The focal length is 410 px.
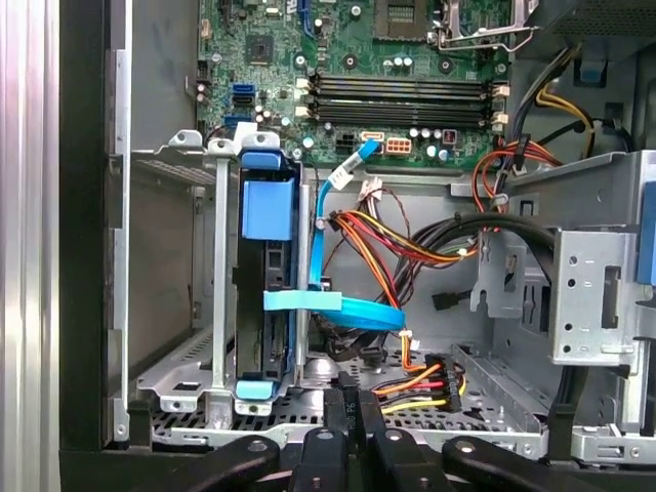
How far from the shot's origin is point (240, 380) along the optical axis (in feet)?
0.62

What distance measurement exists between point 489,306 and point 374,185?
0.13 meters

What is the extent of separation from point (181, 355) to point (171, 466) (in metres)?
0.08

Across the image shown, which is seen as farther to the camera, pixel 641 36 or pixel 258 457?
pixel 641 36

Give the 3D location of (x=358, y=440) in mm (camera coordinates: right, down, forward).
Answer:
(10, 62, 133)

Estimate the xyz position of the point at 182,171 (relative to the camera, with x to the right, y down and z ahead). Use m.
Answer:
(-0.091, -0.050, 0.254)

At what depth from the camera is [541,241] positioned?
0.778ft

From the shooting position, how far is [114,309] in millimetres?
177

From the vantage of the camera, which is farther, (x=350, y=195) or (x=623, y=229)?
(x=350, y=195)

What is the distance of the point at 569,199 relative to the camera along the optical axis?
23.1cm

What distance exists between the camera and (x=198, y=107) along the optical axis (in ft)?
1.06

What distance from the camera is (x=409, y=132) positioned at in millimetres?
319

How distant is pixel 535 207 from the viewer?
10.90 inches

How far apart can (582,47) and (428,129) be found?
12.9cm

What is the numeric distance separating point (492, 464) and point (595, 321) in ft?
0.38

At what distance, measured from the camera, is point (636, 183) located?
181 millimetres

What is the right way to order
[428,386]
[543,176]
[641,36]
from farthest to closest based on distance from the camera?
[641,36]
[543,176]
[428,386]

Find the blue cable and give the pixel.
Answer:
[338, 306]

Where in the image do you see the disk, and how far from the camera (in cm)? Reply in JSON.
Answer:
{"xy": [251, 277], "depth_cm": 19.1}
